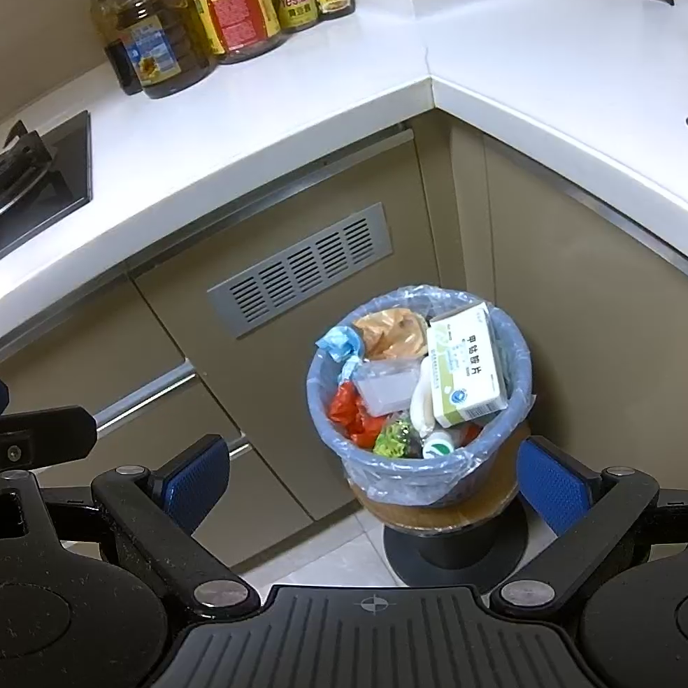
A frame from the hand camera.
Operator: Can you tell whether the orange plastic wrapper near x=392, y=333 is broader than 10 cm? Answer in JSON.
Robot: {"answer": false}
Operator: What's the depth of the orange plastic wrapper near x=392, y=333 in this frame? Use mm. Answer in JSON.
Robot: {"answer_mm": 607}
